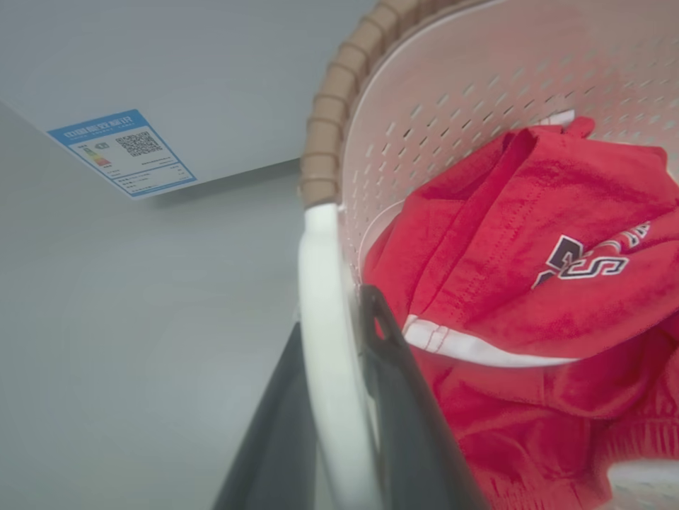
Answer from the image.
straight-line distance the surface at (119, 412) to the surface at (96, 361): 5.1 cm
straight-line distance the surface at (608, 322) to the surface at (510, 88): 12.0 cm
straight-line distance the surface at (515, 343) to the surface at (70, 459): 37.1 cm
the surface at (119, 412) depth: 29.9 cm
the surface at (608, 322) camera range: 15.3 cm
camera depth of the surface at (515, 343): 16.0 cm
